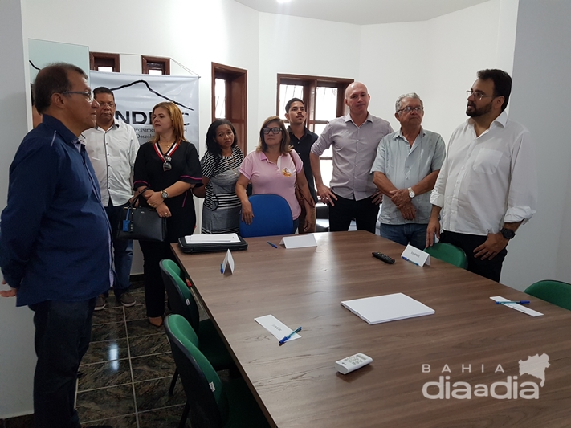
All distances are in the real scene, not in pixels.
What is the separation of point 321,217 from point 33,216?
4.42m

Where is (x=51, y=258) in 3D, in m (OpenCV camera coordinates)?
(-0.90, 0.17, 1.57)

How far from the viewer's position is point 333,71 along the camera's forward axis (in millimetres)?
5754

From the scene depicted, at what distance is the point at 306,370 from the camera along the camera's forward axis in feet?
3.71

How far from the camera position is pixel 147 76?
3877 millimetres

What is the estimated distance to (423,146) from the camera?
2.93 m

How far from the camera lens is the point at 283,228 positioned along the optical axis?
3.02 metres

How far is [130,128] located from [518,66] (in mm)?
3115

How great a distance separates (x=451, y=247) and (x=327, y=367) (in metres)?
1.46

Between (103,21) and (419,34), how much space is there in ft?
13.5

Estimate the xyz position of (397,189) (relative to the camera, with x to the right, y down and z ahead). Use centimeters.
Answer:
(80, -17, 287)

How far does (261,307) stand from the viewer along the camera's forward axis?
61.0 inches

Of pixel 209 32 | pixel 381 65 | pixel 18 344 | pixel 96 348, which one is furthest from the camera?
pixel 381 65

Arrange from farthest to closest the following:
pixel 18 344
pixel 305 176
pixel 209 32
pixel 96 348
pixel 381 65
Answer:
pixel 381 65 > pixel 209 32 > pixel 305 176 > pixel 96 348 > pixel 18 344

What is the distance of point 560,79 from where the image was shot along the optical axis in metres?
3.06

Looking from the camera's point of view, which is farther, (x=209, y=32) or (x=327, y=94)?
(x=327, y=94)

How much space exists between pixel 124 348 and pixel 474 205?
246 cm

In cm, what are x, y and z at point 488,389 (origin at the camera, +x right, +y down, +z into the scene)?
(53, 45, 105)

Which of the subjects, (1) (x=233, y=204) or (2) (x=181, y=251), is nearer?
(2) (x=181, y=251)

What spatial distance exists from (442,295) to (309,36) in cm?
477

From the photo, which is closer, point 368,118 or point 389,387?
point 389,387

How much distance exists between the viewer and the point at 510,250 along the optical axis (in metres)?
3.20

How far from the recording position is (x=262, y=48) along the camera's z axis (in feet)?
17.4
